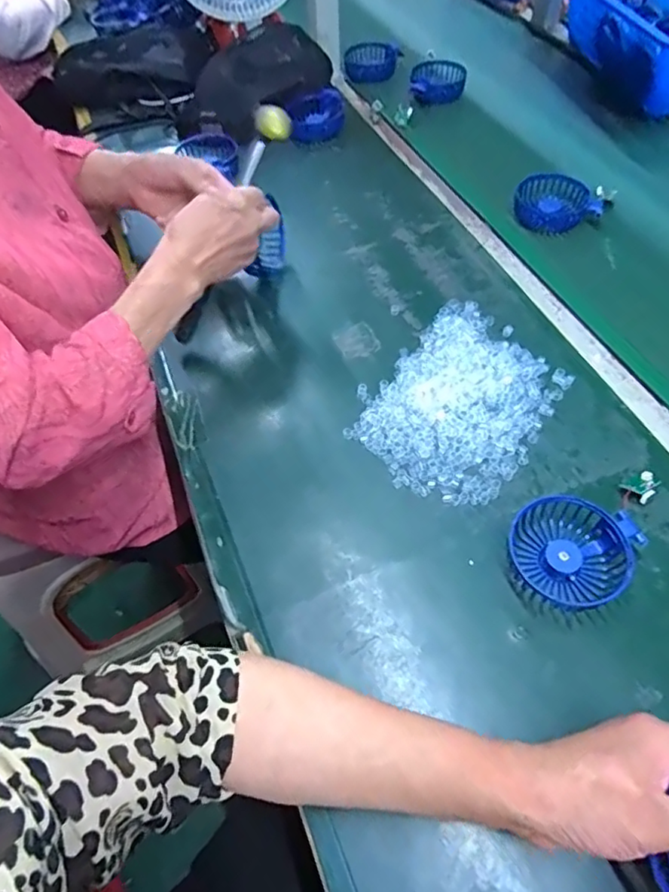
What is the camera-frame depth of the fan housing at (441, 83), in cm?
89.5
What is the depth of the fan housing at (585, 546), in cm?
45.1
